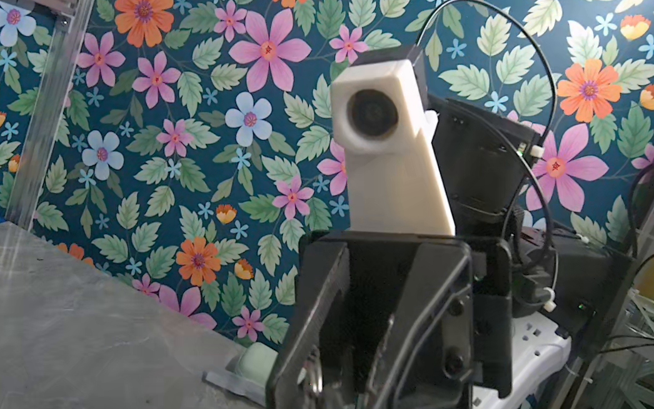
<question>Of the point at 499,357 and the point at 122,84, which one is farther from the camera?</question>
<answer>point at 122,84</answer>
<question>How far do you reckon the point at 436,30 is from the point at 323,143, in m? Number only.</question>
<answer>0.252</answer>
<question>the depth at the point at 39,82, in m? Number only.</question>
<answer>0.755</answer>
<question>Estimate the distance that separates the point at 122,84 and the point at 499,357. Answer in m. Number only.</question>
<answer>0.788</answer>
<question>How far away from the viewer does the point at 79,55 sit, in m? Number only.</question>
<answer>0.770</answer>
